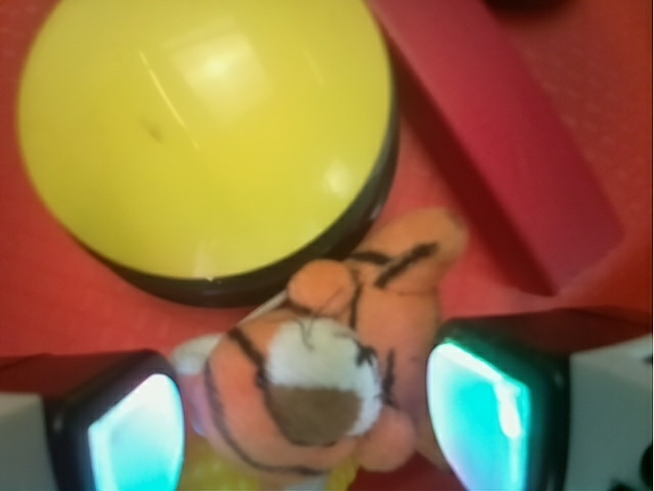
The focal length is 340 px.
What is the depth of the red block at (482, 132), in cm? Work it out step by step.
True size ~ 3.2 cm
Edge pixels: (435, 164), (543, 93)
Size in pixels = sqrt((543 - 435)**2 + (164 - 93)**2) = 129 px
Distance from the camera = focal length * true size / size in pixels = 340 * 3.2 / 129 = 8.4 cm
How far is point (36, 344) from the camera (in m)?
0.083
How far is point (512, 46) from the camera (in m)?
0.081
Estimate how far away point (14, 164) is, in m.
0.086
